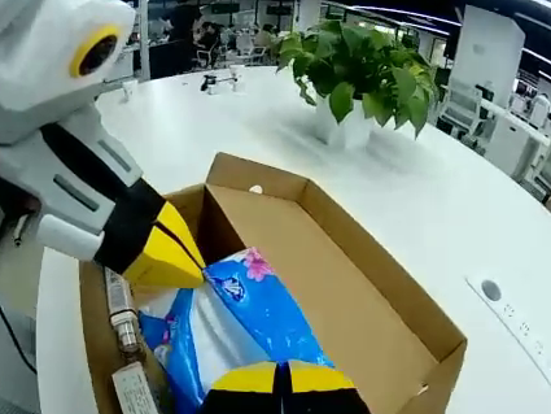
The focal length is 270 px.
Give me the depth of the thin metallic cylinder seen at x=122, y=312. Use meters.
The depth is 0.229 meters.
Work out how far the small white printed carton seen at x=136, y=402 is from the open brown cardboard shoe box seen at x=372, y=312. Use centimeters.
Looks like 22.4 centimeters.
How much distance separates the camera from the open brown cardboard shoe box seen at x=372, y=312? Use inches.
It's roughly 9.5 inches from the lens.
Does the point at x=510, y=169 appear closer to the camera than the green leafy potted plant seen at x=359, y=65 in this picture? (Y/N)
N
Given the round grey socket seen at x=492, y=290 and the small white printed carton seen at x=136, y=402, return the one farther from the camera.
That would be the round grey socket.
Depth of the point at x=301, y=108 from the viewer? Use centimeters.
Roughly 85.7 centimeters from the viewpoint.
